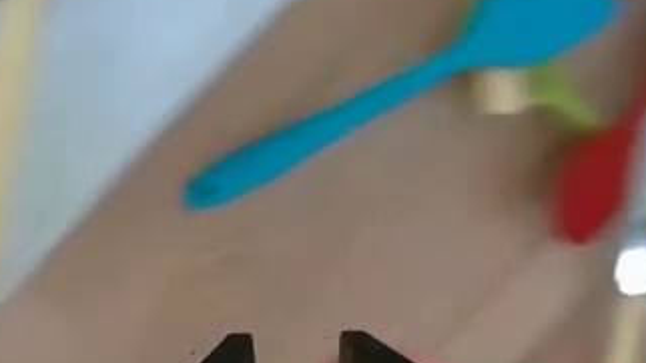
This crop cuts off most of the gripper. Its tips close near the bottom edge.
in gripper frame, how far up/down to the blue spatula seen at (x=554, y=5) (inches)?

Move the gripper 2.2 in up.

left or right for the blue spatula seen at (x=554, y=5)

I'm going with right.

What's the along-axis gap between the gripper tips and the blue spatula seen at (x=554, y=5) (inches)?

Roughly 7.7 in ahead of the tips.

